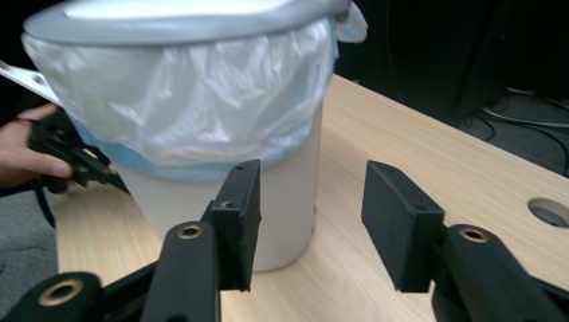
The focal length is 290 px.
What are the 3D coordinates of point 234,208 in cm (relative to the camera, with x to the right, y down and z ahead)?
(-1.2, 1.2, 7.2)

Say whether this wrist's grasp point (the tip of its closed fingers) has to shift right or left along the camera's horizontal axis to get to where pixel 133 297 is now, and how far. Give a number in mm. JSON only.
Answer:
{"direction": "left", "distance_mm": 41}

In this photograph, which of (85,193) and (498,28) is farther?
(498,28)

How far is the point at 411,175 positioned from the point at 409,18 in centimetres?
124.9

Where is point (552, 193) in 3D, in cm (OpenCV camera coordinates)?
(34.7, 4.3, 37.4)

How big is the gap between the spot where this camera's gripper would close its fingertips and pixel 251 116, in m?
0.06

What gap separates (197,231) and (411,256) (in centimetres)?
5.3

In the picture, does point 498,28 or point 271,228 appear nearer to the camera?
point 271,228

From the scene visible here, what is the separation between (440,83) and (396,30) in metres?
0.35

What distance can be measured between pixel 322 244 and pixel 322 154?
0.16 m

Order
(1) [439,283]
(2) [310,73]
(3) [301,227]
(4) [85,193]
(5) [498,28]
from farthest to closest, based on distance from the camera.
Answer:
(5) [498,28]
(4) [85,193]
(3) [301,227]
(2) [310,73]
(1) [439,283]

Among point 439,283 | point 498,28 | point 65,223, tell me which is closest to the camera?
point 439,283

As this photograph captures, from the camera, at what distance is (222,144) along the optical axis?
0.544 ft

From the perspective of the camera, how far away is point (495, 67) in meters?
1.51

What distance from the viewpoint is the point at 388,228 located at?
83mm

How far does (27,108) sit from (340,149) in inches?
16.09

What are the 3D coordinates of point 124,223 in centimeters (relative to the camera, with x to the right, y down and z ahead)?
(-20.3, 8.0, 36.9)

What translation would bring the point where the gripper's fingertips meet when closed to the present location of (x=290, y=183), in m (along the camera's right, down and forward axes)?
(-0.004, 0.011, 0.120)

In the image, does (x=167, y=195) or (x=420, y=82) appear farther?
(x=420, y=82)

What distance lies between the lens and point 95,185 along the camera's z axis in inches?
16.78

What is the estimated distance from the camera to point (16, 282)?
1.01 metres

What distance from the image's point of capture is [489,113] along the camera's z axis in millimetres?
1672

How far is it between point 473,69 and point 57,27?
63.23 inches

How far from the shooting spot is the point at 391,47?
1.48 m

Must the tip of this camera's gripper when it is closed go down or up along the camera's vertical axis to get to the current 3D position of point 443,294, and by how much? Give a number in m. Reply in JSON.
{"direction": "down", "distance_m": 0.025}

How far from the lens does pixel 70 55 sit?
0.16 m

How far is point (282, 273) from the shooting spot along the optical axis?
0.31m
